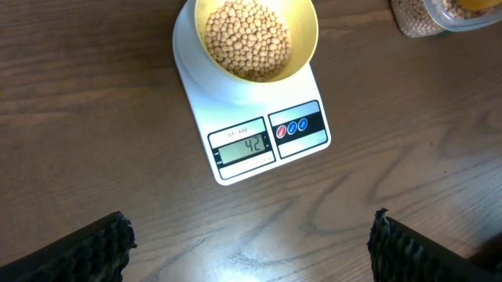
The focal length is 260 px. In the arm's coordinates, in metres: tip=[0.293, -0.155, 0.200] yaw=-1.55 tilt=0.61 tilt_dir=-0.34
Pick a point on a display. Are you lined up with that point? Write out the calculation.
Display: pixel (246, 147)
Going straight down, the gripper lands at: (209, 189)
Offset right in the image: about 0.039 m
Offset up in the image: about 0.048 m
Image right, in the arm's axes = (cos(yaw), sin(yaw)) = (cos(-1.55), sin(-1.55)) = (0.021, -1.000)
Image up, in the arm's axes = (-sin(yaw), cos(yaw)) = (1.000, 0.021)
Move = offset right * image right + offset up * image up = 0.039 * (0.021, -1.000) + 0.048 * (1.000, 0.021) = (0.049, -0.038) m
Target = tip + move = (0.293, -0.155) + (0.049, -0.038) = (0.342, -0.193) m
Distance to move = sqrt(0.049^2 + (-0.038)^2) = 0.062 m
Lined up (within 0.02 m)? 0.062 >= 0.02, so no
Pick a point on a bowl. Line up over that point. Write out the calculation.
Bowl: pixel (299, 22)
Going straight down, the gripper lands at: (209, 189)
Offset right in the image: about 0.084 m
Offset up in the image: about 0.178 m
Image right, in the arm's axes = (cos(yaw), sin(yaw)) = (cos(-1.55), sin(-1.55)) = (0.021, -1.000)
Image up, in the arm's axes = (-sin(yaw), cos(yaw)) = (1.000, 0.021)
Move = offset right * image right + offset up * image up = 0.084 * (0.021, -1.000) + 0.178 * (1.000, 0.021) = (0.180, -0.080) m
Target = tip + move = (0.293, -0.155) + (0.180, -0.080) = (0.473, -0.235) m
Distance to move = sqrt(0.180^2 + (-0.080)^2) = 0.197 m
Lined up before moving (within 0.02 m)? 0.197 >= 0.02, so no
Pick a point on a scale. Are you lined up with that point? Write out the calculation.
Scale: pixel (262, 124)
Going straight down, the gripper lands at: (209, 189)
Offset right in the image: about 0.056 m
Offset up in the image: about 0.076 m
Image right, in the arm's axes = (cos(yaw), sin(yaw)) = (cos(-1.55), sin(-1.55)) = (0.021, -1.000)
Image up, in the arm's axes = (-sin(yaw), cos(yaw)) = (1.000, 0.021)
Move = offset right * image right + offset up * image up = 0.056 * (0.021, -1.000) + 0.076 * (1.000, 0.021) = (0.077, -0.054) m
Target = tip + move = (0.293, -0.155) + (0.077, -0.054) = (0.370, -0.209) m
Distance to move = sqrt(0.077^2 + (-0.054)^2) = 0.094 m
Lined up (within 0.02 m)? 0.094 >= 0.02, so no
